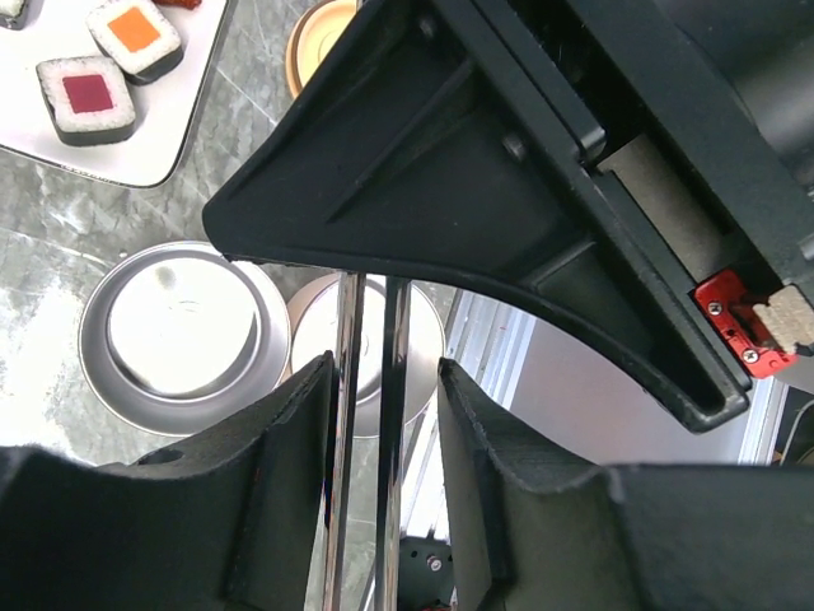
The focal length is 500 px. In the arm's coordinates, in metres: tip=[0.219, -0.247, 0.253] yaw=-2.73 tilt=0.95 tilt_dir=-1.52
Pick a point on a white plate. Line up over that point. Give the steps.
White plate: pixel (153, 140)
Going straight down, the gripper lands at: (251, 325)
Offset right in the image ~ -0.066 m
Offset up in the image ~ 0.118 m
Image right, in the arm's axes = (cos(yaw), sin(yaw)) = (cos(-2.73), sin(-2.73)) = (-0.916, -0.400)
Image up, in the arm's axes = (-sin(yaw), cos(yaw)) = (0.400, -0.916)
Move = offset right * image right + offset up * image up = -0.066 * (-0.916, -0.400) + 0.118 * (0.400, -0.916) = (0.108, -0.082) m
Goal = tip + move = (0.219, -0.247) + (0.108, -0.082) = (0.327, -0.329) m
Length of the move = sqrt(0.108**2 + (-0.082)**2) = 0.136 m
Lined up before moving (within 0.02 m)? 0.136 >= 0.02, so no
